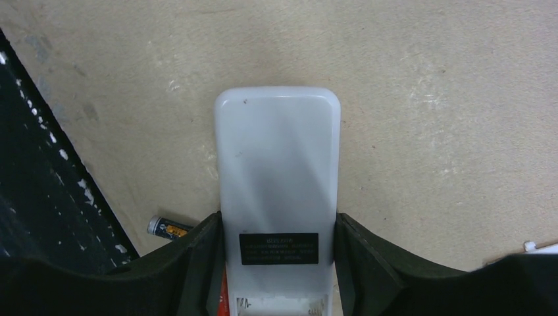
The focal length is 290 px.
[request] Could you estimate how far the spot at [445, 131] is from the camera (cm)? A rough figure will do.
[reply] ~14cm
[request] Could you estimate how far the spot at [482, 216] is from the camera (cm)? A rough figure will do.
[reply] ~15cm
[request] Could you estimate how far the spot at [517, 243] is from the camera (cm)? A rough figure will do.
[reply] ~16cm
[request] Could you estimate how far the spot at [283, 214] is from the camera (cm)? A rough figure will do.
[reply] ~13cm
